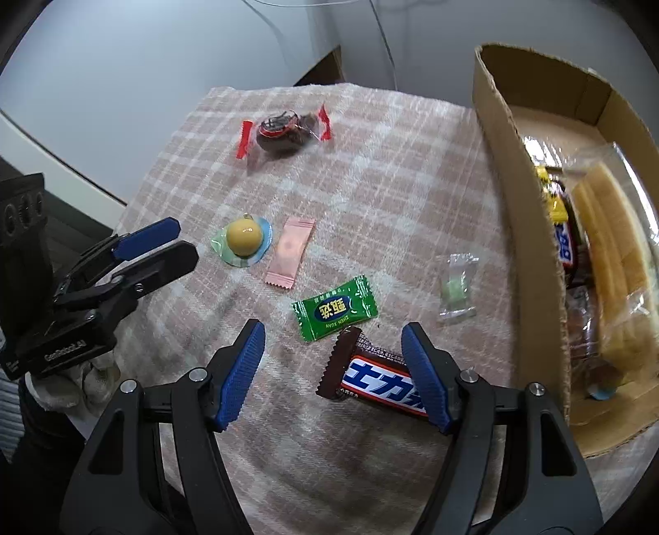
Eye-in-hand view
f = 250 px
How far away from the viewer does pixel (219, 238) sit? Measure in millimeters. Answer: 189
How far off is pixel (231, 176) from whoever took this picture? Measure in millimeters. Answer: 211
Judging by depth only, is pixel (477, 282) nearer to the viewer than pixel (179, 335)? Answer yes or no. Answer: Yes
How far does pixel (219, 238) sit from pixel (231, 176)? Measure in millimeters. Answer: 63
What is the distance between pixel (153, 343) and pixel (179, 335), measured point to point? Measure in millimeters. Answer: 38
